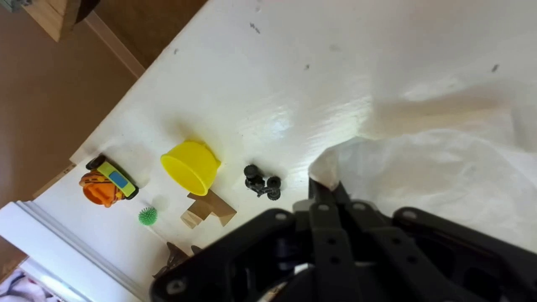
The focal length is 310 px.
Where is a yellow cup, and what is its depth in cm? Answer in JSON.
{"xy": [191, 164], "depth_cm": 30.1}
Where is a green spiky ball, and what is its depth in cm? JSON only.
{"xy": [148, 213], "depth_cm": 65.7}
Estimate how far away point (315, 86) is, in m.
0.189
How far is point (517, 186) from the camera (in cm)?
16.5
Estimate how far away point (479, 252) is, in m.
0.099
